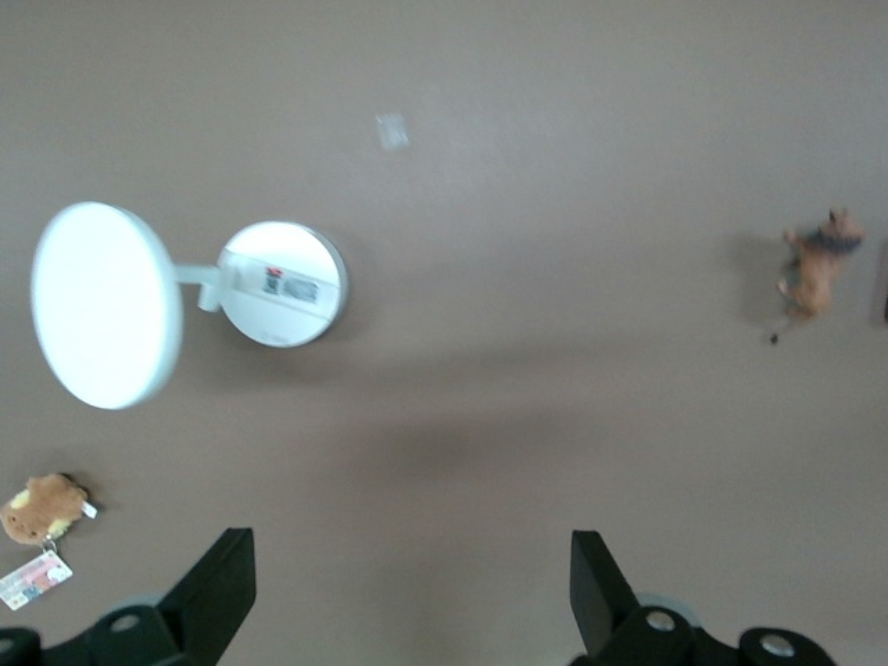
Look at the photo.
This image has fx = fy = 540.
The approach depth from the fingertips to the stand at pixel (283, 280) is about 35.1 cm.
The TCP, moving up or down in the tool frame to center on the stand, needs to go 8.6 cm up.
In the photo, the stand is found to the left of the gripper.
